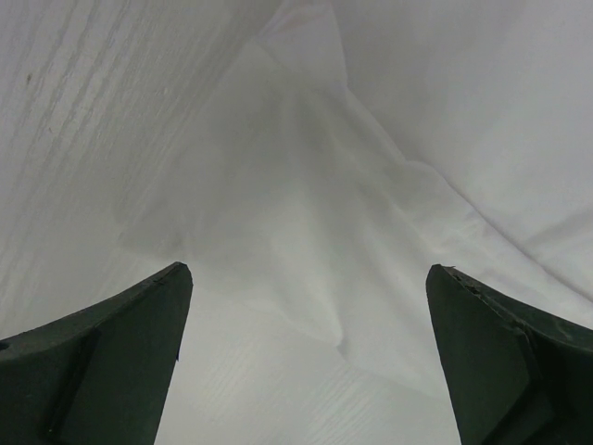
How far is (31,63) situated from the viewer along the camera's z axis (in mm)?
137

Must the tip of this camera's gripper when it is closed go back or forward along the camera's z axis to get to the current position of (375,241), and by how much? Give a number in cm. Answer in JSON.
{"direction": "forward", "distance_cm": 3.4}

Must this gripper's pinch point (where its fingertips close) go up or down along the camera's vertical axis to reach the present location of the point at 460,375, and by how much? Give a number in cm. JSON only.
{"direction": "down", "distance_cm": 2.6}

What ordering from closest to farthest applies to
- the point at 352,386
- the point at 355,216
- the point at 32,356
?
the point at 32,356 < the point at 355,216 < the point at 352,386

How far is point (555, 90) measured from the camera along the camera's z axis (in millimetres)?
156

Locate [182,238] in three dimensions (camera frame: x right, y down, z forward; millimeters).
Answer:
(-48, 7, 175)

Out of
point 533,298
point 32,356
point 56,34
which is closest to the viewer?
point 32,356

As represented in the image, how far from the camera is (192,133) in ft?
0.502

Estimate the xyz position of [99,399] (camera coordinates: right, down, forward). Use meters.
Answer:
(-0.041, 0.037, 0.086)

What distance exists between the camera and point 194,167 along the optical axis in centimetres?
16.0

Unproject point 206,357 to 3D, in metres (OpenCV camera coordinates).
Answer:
(-0.046, 0.069, 0.209)

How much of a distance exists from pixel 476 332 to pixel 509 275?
0.119 metres

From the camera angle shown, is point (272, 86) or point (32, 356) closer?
point (32, 356)

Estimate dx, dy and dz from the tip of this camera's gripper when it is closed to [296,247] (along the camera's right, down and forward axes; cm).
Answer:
(-0.6, -0.7, 3.2)

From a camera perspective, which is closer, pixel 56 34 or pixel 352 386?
pixel 56 34

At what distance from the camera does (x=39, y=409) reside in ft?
0.222

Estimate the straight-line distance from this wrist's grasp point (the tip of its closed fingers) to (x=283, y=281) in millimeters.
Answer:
44

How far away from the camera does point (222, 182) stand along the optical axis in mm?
164

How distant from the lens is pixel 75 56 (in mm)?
137

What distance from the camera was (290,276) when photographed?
189 mm

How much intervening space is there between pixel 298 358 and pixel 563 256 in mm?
150

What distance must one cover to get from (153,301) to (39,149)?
8.2cm

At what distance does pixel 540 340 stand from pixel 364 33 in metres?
0.115

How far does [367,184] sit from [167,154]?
8.1cm

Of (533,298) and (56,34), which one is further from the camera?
(533,298)

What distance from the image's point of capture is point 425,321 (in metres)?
0.212
